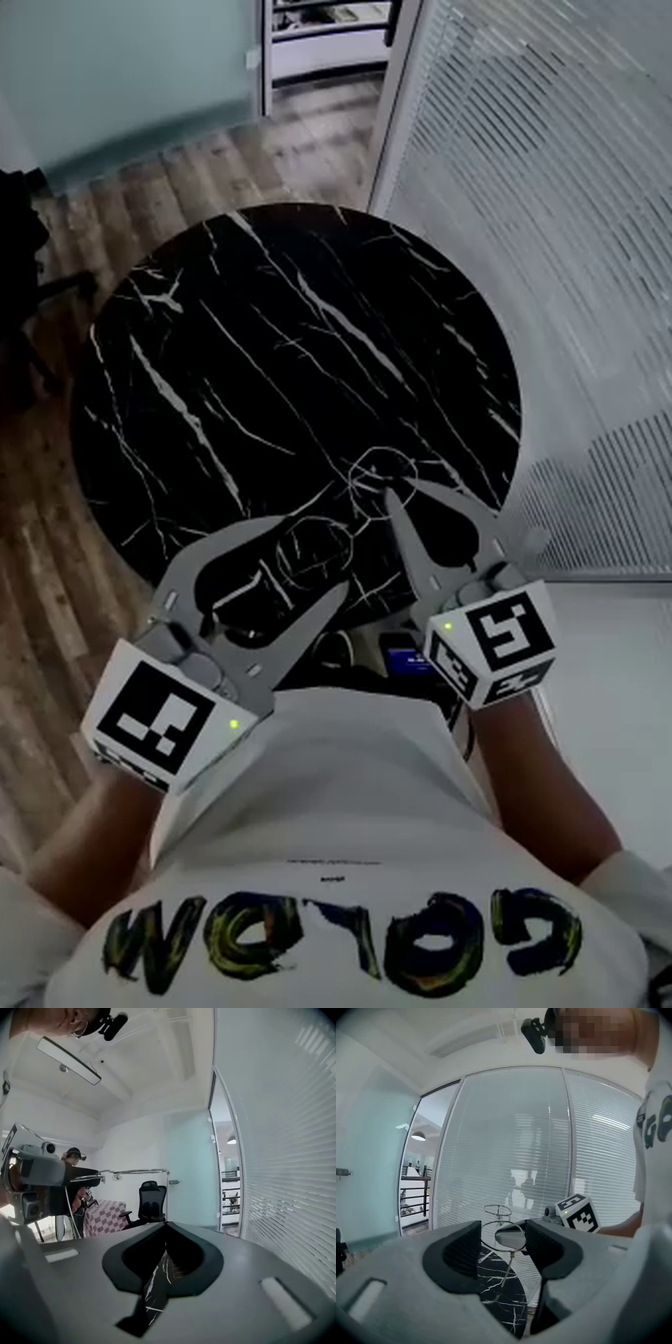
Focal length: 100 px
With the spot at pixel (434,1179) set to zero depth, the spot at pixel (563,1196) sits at -24.1 cm.
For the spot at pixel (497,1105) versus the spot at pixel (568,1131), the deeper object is the spot at pixel (497,1105).
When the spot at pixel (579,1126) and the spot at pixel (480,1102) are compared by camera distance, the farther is the spot at pixel (480,1102).
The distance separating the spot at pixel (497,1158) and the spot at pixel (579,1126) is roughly 64.7 cm.
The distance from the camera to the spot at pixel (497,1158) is 70.0 cm.
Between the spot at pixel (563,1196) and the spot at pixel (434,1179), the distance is 106.8 cm.
